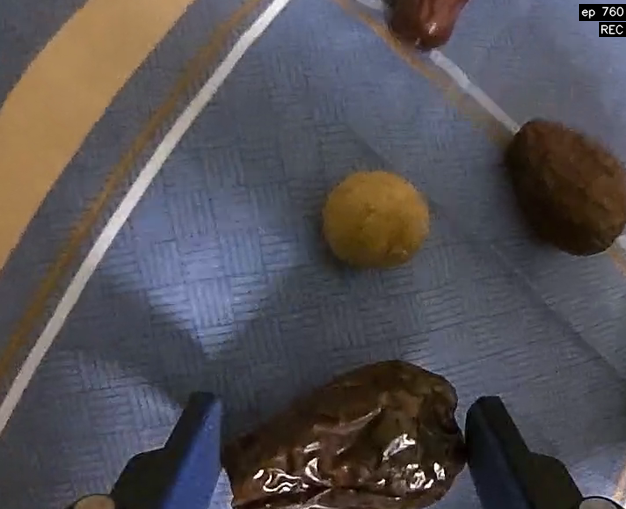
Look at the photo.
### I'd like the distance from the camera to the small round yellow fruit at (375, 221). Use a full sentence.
Measured from the camera, the small round yellow fruit at (375, 221) is 127 millimetres away.

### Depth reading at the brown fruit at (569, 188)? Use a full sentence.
The camera depth at the brown fruit at (569, 188) is 142 millimetres.

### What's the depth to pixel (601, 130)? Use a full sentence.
The distance from the camera to pixel (601, 130) is 174 millimetres.

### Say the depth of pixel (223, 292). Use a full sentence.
The distance between the lens and pixel (223, 292) is 134 millimetres.

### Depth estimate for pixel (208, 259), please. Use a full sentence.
The camera's distance to pixel (208, 259) comes out to 134 millimetres.

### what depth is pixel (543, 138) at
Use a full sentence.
The range from the camera to pixel (543, 138) is 147 millimetres.

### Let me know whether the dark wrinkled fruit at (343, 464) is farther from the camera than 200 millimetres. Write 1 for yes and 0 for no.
0

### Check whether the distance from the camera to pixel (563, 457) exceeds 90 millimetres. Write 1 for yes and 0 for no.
1

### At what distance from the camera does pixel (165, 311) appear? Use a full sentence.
The picture puts pixel (165, 311) at a depth of 129 millimetres.

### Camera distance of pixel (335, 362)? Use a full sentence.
Pixel (335, 362) sits 139 millimetres from the camera.

